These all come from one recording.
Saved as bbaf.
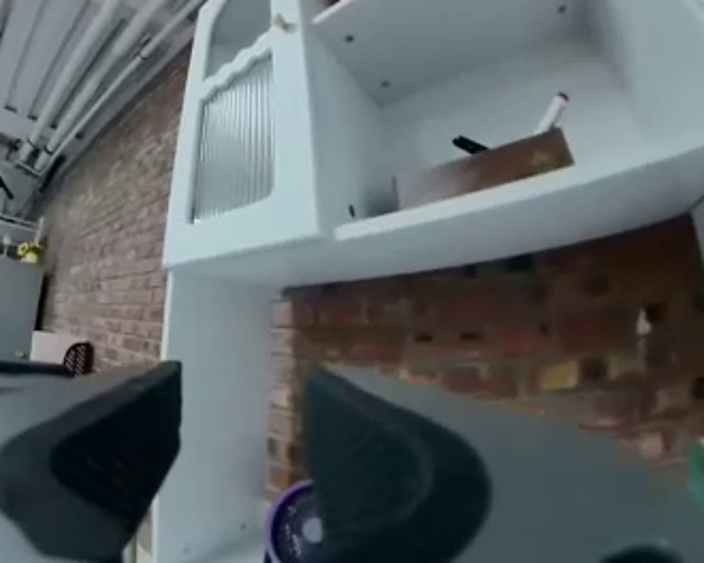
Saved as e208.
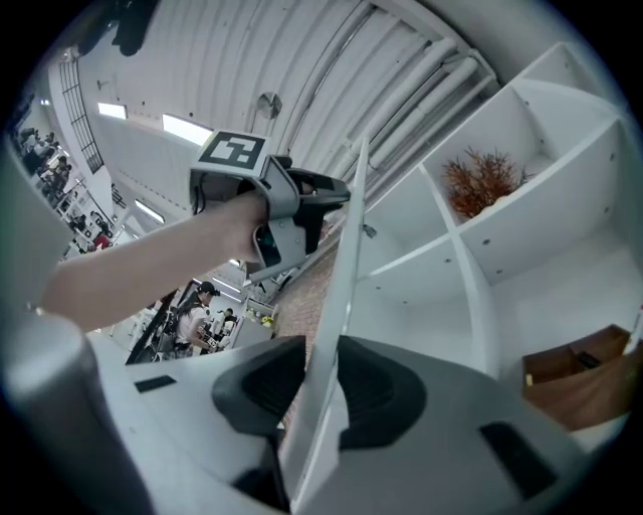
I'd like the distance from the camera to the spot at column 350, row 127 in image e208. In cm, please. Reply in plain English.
105.0 centimetres from the camera.
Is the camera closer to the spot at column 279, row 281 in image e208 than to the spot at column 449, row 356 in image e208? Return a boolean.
false
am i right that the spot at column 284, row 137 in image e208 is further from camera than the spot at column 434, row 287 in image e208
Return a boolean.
true
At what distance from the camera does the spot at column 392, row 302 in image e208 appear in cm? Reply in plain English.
Its depth is about 45.2 centimetres.
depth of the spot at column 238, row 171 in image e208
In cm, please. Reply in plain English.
Its depth is about 10.6 centimetres.
